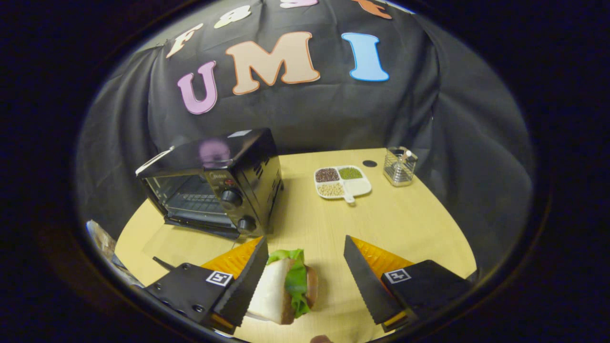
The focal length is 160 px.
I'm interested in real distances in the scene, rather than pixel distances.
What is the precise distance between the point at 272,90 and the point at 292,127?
20.4 cm

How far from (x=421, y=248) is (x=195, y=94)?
3.473 feet

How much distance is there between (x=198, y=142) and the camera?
0.34 m

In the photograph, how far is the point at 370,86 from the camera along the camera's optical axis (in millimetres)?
478

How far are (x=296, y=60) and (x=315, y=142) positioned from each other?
40.9 cm

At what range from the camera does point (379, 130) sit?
0.59 m

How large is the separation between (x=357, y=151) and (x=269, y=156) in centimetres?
37.9

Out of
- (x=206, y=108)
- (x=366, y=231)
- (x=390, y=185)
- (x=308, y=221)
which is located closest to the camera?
(x=366, y=231)

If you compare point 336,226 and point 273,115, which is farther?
point 273,115

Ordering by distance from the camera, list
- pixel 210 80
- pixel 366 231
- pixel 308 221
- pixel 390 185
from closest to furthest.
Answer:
pixel 366 231, pixel 308 221, pixel 390 185, pixel 210 80

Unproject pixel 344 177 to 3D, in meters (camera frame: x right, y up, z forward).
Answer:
(0.101, 0.001, 0.434)

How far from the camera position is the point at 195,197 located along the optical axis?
37.8 cm

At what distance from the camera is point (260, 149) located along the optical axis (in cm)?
30.4

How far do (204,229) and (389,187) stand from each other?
48.3 centimetres

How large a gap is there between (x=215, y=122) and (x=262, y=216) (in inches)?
24.90

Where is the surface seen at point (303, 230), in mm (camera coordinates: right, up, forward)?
(-11, -127, 309)

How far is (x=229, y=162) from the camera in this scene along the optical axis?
0.655ft

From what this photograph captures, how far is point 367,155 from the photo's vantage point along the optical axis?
22.41 inches

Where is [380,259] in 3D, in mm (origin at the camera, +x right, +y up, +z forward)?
(52, -68, 90)

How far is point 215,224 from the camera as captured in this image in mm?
289

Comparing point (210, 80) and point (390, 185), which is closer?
point (390, 185)

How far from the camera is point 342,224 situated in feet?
1.02

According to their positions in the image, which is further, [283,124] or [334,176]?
[283,124]
